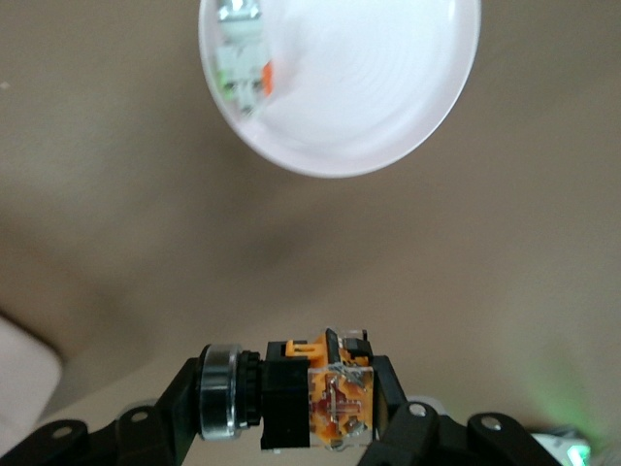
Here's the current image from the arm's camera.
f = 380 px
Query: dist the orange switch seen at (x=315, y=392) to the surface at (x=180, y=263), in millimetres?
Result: 273 mm
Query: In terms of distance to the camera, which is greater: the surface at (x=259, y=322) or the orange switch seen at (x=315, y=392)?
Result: the surface at (x=259, y=322)
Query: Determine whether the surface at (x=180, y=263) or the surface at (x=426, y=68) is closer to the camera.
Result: the surface at (x=426, y=68)
